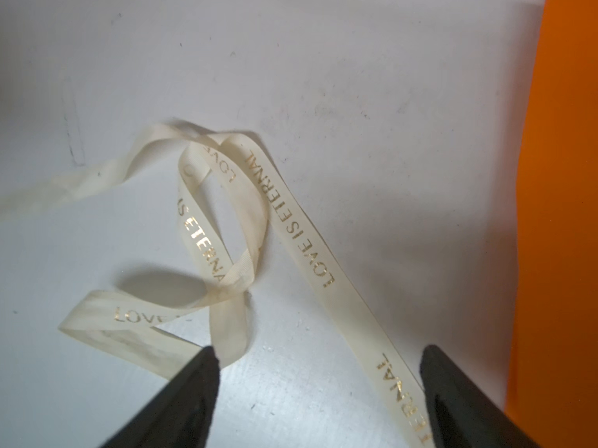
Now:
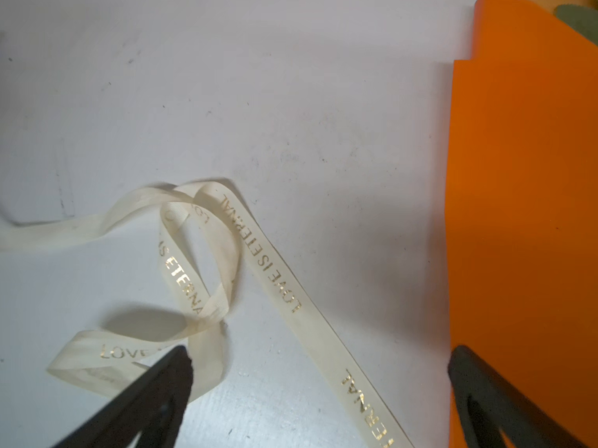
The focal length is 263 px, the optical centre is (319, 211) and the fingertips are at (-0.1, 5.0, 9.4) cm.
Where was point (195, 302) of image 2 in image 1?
[217, 269]
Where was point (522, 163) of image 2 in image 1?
out of view
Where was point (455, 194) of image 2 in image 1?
[532, 164]
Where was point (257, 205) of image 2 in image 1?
[286, 164]
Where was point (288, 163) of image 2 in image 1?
[323, 117]
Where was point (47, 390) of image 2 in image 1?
[59, 348]
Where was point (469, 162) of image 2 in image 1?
[553, 126]
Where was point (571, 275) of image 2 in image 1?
out of view
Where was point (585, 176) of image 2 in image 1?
out of view
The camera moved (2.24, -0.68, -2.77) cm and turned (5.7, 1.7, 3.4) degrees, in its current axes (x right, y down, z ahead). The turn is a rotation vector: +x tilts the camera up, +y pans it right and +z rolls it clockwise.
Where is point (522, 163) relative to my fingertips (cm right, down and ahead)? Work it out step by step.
Match in image 1: out of view, so can't triangulate
Depth ≈ 19.2 cm
Right of the camera ≈ 14.8 cm
Down from the camera ≈ -3.3 cm
From the fingertips = (right, down, depth) - fingertips = (14.8, -3.3, 19.2) - (-0.1, 5.0, 9.4) = (14.9, -8.3, 9.8) cm
Would closing now pinch that exact spot? no
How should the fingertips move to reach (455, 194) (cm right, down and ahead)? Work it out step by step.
Match in image 1: (532, 164)
Lens distortion: small
With the camera's turn undone = (532, 164) rotated by (-5.7, -1.7, -3.4) degrees = (514, 180)
Disparity in x = 514 - 455 = 59 px
Pixels from centre = 514 - 319 = 195 px
Depth = (focal length · move right - pixels from centre · move ahead) / disparity = (263 · 2.24 - 195 · (-2.77)) / 59 = (589.12 - (-540.15)) / 59 = 1129.27 / 59 = 19.1 cm
Right of the camera ≈ 9.9 cm
Down from the camera ≈ -1.1 cm
From the fingertips = (right, down, depth) - fingertips = (9.9, -1.1, 19.1) - (-0.1, 5.0, 9.4) = (10.0, -6.1, 9.7) cm
Would closing now pinch that exact spot? no
